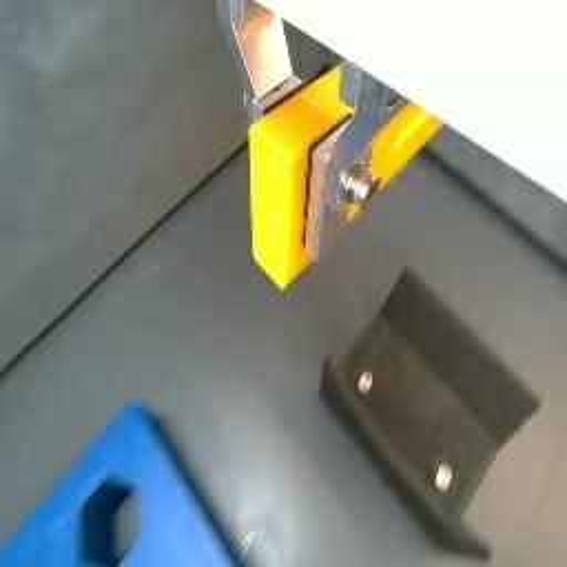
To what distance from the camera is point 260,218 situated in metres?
0.139

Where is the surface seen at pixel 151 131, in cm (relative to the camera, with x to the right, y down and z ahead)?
(-12.4, -11.5, 34.2)

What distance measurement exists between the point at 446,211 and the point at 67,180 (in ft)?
1.198

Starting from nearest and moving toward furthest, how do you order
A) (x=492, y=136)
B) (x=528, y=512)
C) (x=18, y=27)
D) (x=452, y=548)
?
(x=492, y=136) < (x=452, y=548) < (x=528, y=512) < (x=18, y=27)

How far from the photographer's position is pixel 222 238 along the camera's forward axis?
1.168 feet

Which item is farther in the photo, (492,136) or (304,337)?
(304,337)

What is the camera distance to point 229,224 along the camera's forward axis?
36.1cm

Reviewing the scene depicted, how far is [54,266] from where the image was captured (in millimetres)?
321

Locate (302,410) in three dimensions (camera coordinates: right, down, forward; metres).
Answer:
(0.021, 0.079, 0.291)

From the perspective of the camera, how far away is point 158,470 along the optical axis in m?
0.235

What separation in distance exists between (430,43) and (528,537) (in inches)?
11.52

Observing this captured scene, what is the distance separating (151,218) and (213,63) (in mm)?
137

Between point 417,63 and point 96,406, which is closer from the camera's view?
point 417,63

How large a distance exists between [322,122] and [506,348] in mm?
265

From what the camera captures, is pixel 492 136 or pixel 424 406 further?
pixel 424 406

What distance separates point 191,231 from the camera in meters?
0.361

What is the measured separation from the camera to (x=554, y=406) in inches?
10.93

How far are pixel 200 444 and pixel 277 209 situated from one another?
0.209 meters

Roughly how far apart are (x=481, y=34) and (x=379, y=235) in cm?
29.2

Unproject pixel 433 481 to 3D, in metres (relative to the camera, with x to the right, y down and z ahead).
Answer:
(0.118, 0.111, 0.259)

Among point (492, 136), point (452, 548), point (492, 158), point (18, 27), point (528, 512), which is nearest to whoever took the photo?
point (492, 136)

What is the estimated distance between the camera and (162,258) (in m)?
0.353

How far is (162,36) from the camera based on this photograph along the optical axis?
0.334 m
